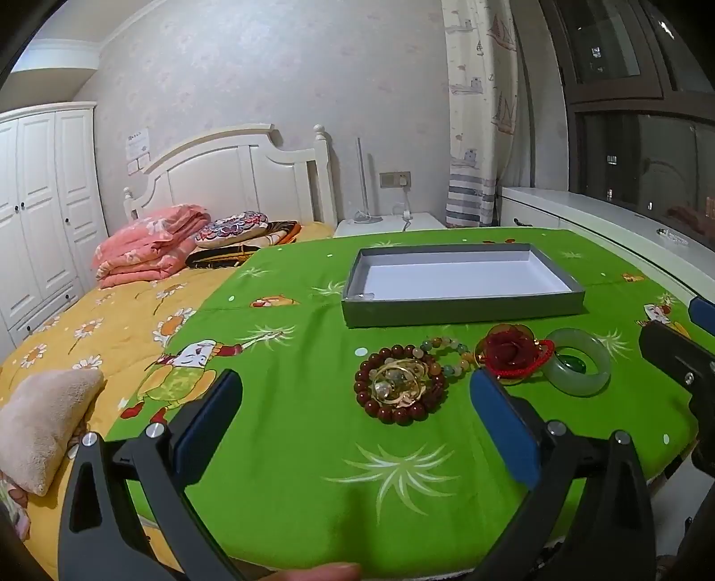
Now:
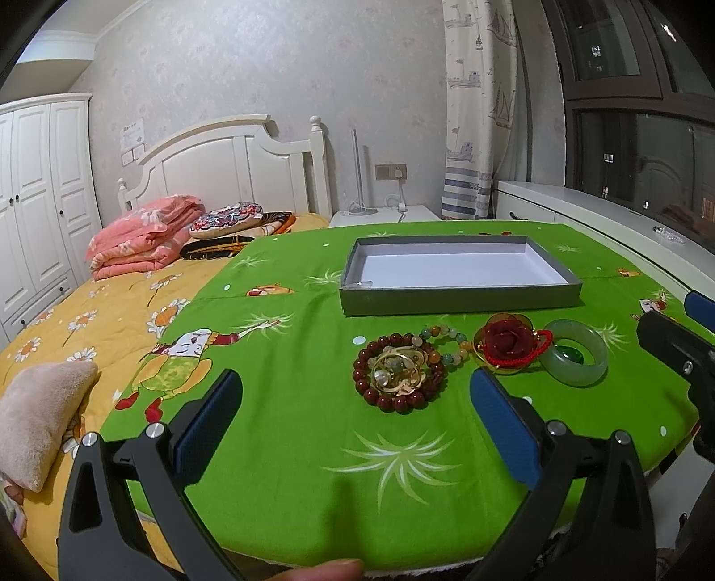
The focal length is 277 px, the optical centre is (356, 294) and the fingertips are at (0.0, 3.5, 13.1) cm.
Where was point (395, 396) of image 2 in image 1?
[395, 408]
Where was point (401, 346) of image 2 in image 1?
[402, 358]
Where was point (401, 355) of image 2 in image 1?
[401, 367]
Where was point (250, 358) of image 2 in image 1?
[254, 369]
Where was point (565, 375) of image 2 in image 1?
[567, 384]
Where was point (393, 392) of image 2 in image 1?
[393, 403]
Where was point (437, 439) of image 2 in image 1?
[437, 450]
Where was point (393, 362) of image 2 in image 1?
[394, 374]
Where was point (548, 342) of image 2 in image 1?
[550, 352]
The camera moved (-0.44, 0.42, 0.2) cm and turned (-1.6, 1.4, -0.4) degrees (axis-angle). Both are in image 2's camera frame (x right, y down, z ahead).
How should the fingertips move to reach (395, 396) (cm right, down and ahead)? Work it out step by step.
In image 1: (395, 408)
Lens distortion: small
With the camera's turn undone = (395, 408) rotated by (1.6, -1.4, 0.4) degrees = (387, 399)
Disparity in x = 387 - 395 = -8 px, too small to triangulate
Depth by eye: about 19.0 cm
Right of the camera: about 2.8 cm
Down from the camera: about 7.5 cm
From the fingertips = (right, down, depth) - fingertips = (2.8, 7.5, 19.0) - (0.0, 3.5, 13.1) = (2.8, 4.0, 5.9) cm
Between the fingers? no
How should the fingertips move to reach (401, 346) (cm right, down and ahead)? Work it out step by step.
In image 1: (402, 358)
Lens distortion: small
With the camera's turn undone = (402, 358) rotated by (1.6, -1.4, 0.4) degrees = (394, 350)
Disparity in x = 394 - 401 = -7 px, too small to triangulate
Depth by eye: about 24.2 cm
Right of the camera: about 4.0 cm
Down from the camera: about 4.7 cm
From the fingertips = (right, down, depth) - fingertips = (4.0, 4.7, 24.2) - (0.0, 3.5, 13.1) = (4.0, 1.2, 11.1) cm
Between the fingers? no
